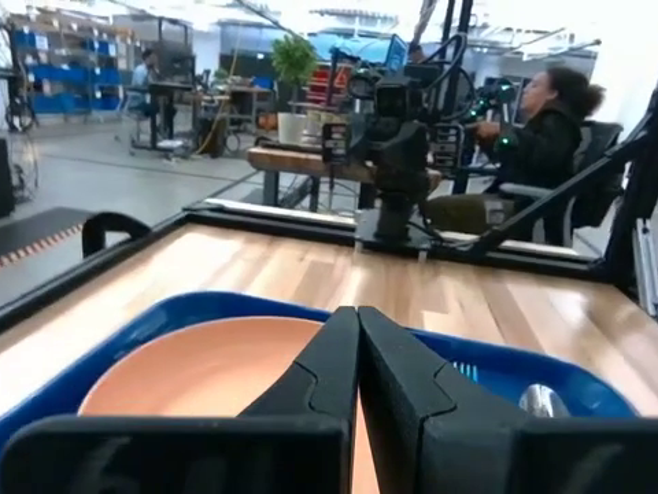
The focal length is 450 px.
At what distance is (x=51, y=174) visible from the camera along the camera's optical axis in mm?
4300

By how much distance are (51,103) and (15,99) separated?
123.9 centimetres

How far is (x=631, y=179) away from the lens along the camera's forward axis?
0.679 meters

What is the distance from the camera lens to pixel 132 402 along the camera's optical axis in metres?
0.326

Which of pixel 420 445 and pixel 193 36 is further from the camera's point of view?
pixel 193 36

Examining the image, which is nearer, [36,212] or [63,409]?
[63,409]

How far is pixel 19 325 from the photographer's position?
434mm

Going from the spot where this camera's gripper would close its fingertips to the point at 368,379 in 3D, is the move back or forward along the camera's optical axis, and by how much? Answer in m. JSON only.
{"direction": "back", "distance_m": 0.022}

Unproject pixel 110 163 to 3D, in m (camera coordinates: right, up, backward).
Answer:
(-2.473, 0.937, -4.952)

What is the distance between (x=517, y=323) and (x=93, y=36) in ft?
20.788

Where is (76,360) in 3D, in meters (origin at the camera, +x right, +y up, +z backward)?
(-0.209, -0.094, -0.360)

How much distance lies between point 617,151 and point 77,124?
20.964 feet

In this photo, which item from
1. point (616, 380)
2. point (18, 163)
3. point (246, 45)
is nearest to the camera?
point (616, 380)

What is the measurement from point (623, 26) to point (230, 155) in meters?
4.393

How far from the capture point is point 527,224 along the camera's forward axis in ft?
2.349

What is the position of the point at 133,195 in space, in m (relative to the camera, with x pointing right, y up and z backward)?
(-1.731, 0.455, -3.889)

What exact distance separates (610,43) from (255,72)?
374.0 centimetres

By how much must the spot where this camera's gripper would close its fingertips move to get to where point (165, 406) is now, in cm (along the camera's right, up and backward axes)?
(-13.7, -10.6, -23.6)

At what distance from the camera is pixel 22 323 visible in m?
0.440

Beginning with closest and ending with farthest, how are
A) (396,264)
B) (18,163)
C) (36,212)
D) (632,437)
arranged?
1. (632,437)
2. (396,264)
3. (36,212)
4. (18,163)

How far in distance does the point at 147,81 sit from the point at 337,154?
218.17 inches

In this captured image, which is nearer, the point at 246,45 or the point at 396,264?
the point at 396,264

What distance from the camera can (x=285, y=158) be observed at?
1774mm

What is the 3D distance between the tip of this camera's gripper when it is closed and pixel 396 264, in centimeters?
61.0

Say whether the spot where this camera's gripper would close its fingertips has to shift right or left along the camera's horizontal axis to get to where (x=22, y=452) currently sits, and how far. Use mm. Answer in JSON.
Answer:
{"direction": "left", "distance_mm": 32}

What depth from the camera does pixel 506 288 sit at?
0.663 meters

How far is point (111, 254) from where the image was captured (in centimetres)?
58.9
